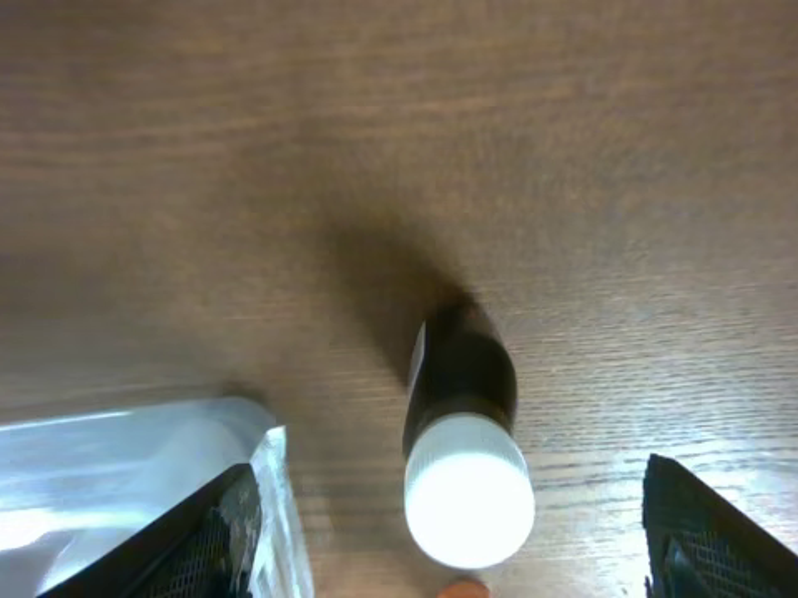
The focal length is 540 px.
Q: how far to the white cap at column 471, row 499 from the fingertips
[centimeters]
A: Something like 2.9 cm.
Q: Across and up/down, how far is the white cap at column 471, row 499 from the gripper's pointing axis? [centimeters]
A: You'd move 0.9 cm to the right and 2.0 cm down.
